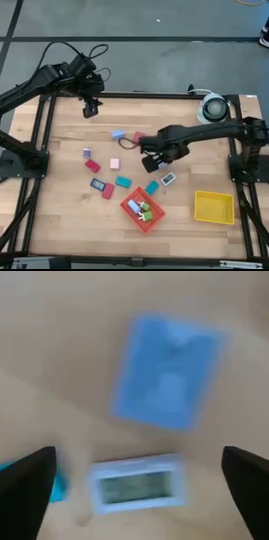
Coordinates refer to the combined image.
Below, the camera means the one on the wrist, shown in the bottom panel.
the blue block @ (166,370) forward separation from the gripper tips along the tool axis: 0.03 metres
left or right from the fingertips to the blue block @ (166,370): right
